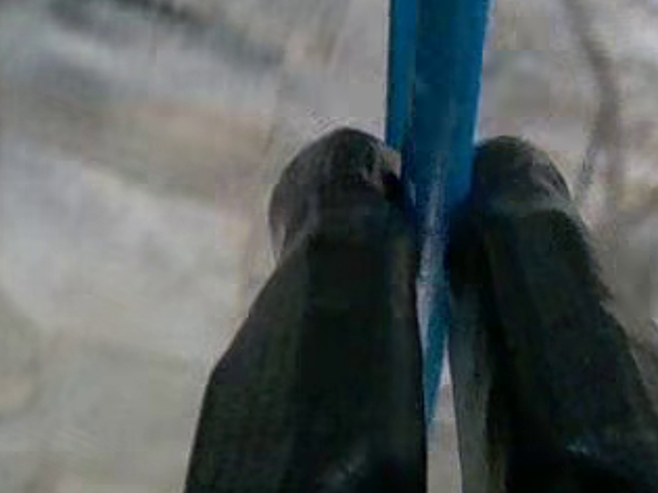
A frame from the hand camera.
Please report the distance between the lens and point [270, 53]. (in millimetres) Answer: ~764 mm
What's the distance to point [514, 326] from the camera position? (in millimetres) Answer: ~68 mm
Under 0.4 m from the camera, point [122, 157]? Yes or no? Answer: no
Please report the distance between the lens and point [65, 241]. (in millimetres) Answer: ~751 mm
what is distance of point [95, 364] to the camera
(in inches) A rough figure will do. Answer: ~31 in
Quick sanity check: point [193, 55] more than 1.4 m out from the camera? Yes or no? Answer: no
